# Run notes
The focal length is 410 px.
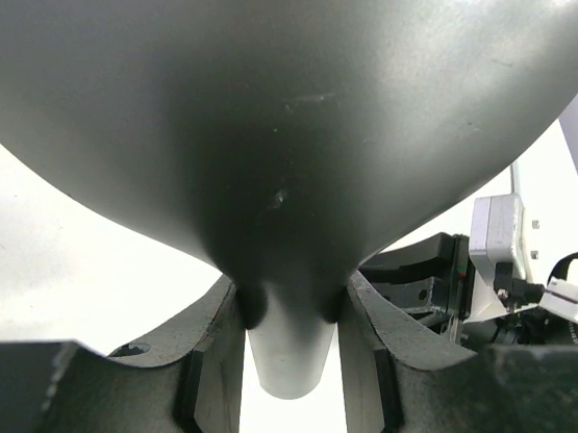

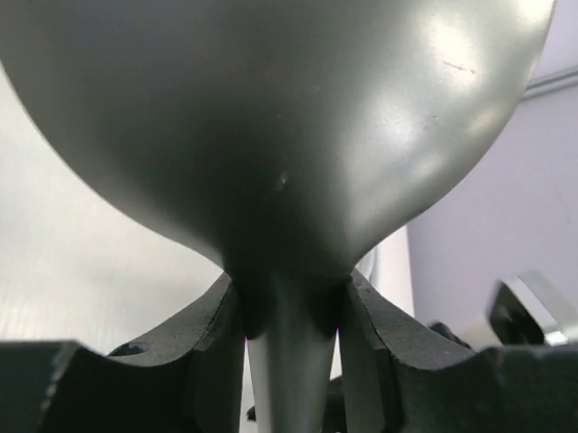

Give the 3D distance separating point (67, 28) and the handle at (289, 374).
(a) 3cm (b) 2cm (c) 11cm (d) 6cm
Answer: (c)
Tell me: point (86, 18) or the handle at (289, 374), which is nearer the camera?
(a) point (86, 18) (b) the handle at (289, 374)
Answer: (a)
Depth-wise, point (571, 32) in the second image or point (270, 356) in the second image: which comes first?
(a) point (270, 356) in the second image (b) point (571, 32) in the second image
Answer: (a)
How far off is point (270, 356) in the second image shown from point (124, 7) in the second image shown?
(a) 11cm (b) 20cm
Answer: (a)
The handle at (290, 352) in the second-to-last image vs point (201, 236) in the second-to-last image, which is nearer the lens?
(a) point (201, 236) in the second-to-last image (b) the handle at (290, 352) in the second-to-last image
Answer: (a)
